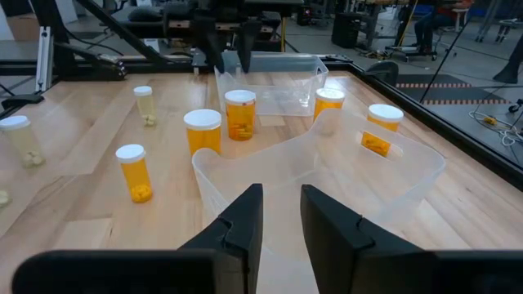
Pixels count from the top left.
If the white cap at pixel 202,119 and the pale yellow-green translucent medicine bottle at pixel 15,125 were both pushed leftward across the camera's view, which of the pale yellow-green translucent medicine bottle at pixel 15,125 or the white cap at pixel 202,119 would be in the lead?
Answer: The pale yellow-green translucent medicine bottle.
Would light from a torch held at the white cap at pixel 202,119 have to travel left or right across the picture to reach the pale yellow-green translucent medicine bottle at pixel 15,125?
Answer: Left.
